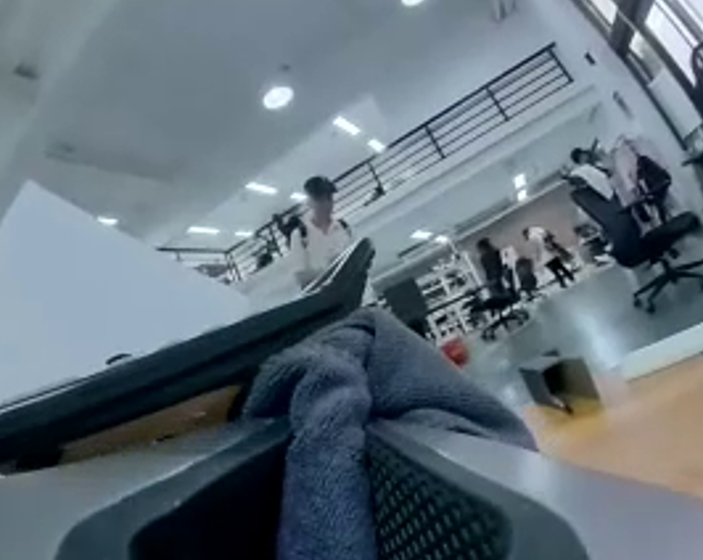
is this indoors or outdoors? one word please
indoors

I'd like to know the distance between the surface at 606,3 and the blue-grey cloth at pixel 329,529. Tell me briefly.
As the crow flies, the surface at 606,3 to the blue-grey cloth at pixel 329,529 is 6.05m.

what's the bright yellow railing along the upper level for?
the railing is black, not yellow

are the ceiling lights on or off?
the ceiling lights are on.

